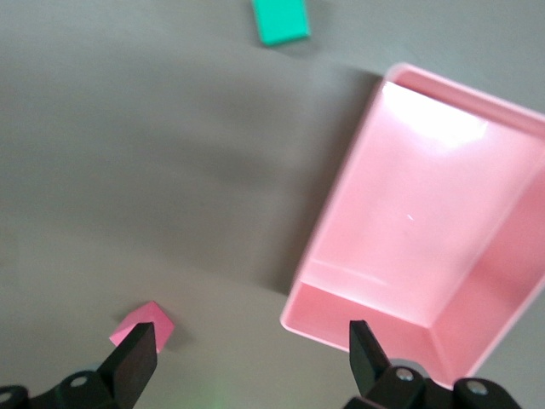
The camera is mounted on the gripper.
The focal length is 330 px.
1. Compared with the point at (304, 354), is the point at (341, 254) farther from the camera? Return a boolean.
false
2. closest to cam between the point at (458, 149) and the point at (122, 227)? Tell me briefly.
The point at (458, 149) is closer.
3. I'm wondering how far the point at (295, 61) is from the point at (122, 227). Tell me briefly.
I get 13.7 inches.
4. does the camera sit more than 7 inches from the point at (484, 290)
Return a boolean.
true
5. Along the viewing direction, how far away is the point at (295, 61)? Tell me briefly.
About 15.4 inches from the camera.
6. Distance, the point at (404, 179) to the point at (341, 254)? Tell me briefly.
Approximately 5.3 inches.
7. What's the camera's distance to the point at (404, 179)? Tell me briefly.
It's 16.6 inches away.
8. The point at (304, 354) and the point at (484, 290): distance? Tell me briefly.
Approximately 11.4 inches.
